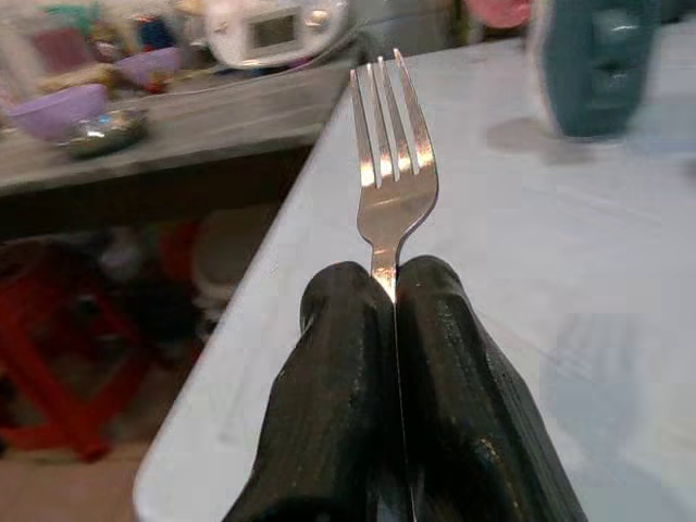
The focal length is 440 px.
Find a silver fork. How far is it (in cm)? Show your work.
Position in the image: (395, 206)
Opposite edges: (361, 176), (437, 172)
Size in pixels = sqrt((437 - 361)**2 + (176 - 172)**2) = 76 px
Physical size ~ 2.1 cm
Depth = focal length * physical size / size in pixels = 440 * 2.1 / 76 = 12.2 cm
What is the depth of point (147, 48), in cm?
108.1
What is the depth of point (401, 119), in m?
0.136
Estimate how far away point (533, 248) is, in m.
0.238
